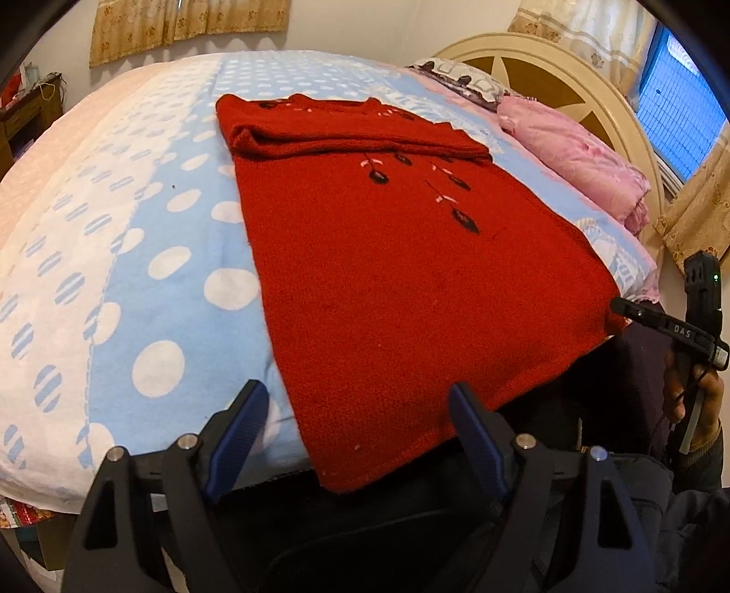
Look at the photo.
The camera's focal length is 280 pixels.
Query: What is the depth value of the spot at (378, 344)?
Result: The camera is 0.129 metres from the spot at (378, 344).
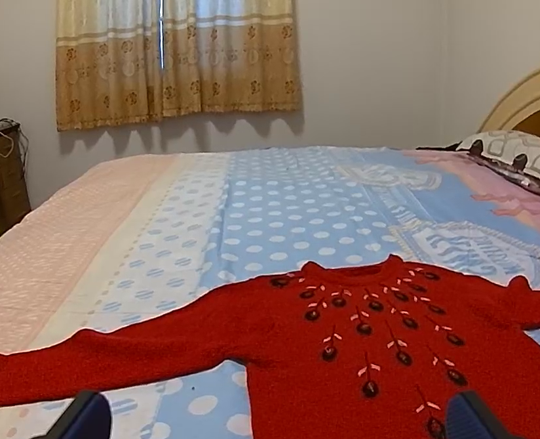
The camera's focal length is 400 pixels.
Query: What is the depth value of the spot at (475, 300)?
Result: The camera is 0.521 metres from the spot at (475, 300).
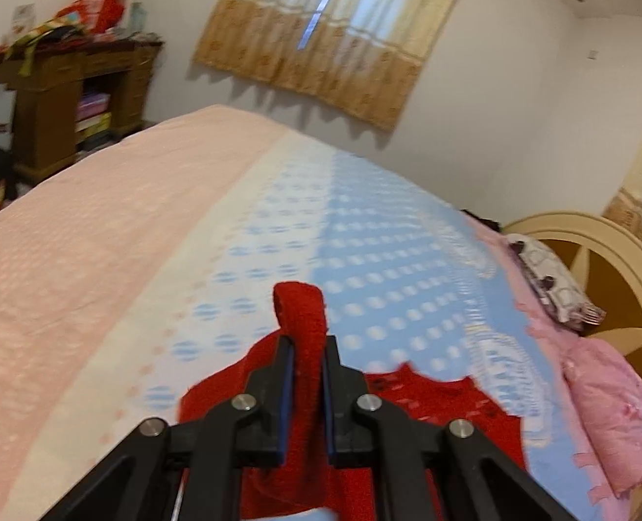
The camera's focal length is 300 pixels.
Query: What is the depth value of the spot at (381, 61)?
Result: The camera is 1.631 metres from the spot at (381, 61).
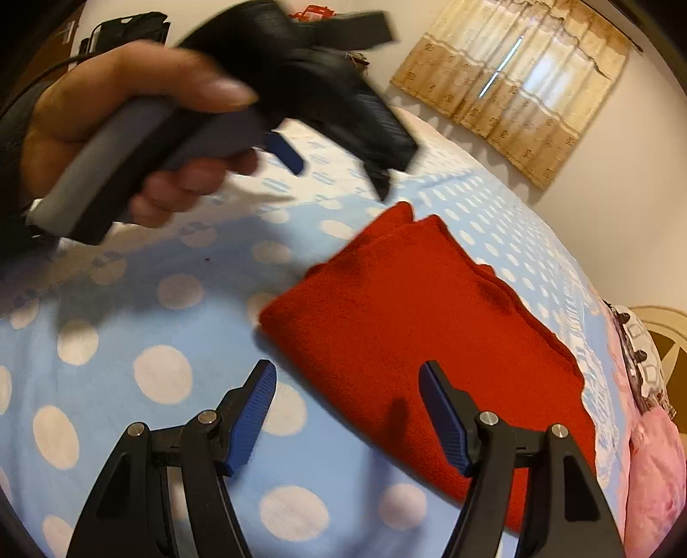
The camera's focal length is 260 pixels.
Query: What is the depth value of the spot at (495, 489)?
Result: The camera is 0.042 metres from the spot at (495, 489).
